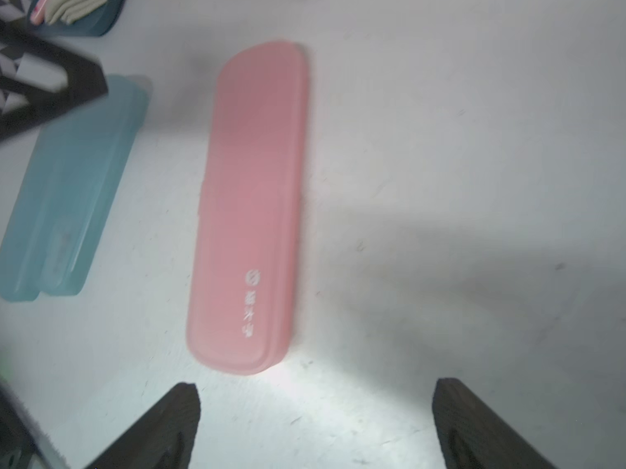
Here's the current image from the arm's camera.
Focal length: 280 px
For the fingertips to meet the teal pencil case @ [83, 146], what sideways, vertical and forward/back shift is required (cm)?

left: 22.8, up: 3.2 and forward: 23.3

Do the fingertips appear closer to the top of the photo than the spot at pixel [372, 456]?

yes

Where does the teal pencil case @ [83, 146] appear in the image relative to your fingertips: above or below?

above

